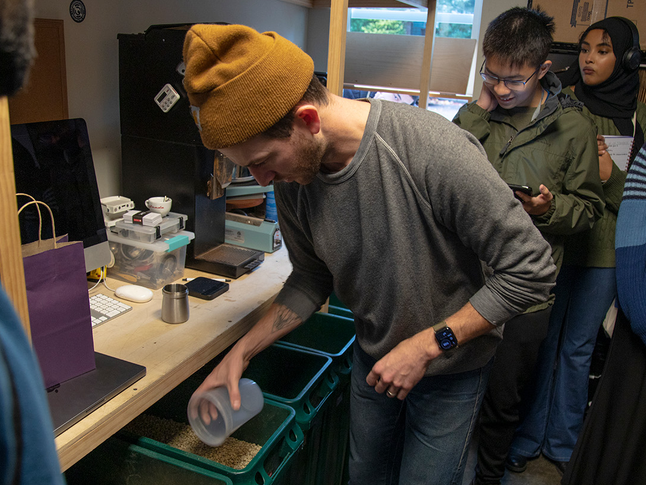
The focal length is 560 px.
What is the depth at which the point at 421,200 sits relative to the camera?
1.12 metres

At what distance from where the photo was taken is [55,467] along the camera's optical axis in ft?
1.25

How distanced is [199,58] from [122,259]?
0.97m

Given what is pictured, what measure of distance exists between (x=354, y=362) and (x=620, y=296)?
1.03 metres

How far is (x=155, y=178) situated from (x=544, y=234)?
50.4 inches

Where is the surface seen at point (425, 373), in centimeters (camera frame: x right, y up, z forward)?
(22, -28, 120)

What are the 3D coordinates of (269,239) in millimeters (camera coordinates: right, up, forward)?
(-199, 10, 2079)

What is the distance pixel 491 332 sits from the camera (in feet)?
4.17

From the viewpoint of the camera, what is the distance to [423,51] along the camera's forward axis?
2.69 m

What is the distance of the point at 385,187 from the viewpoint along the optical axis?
1.12 metres

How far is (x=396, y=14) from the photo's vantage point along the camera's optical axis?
11.5 feet

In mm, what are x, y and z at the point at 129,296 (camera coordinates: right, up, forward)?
(-556, -155, 1609)

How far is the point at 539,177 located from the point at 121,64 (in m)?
1.39

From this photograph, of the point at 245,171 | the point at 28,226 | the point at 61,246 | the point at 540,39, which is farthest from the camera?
the point at 245,171

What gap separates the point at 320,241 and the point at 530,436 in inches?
65.5

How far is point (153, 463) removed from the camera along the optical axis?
1289mm

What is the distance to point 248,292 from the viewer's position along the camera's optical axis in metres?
1.72

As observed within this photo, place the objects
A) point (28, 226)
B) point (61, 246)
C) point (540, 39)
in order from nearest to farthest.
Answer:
point (61, 246) → point (28, 226) → point (540, 39)

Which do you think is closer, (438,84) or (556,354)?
(556,354)

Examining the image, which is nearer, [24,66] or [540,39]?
[24,66]

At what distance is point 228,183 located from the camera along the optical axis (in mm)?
1955

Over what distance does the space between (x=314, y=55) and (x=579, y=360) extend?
2.02 meters

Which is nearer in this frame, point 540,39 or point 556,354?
point 540,39
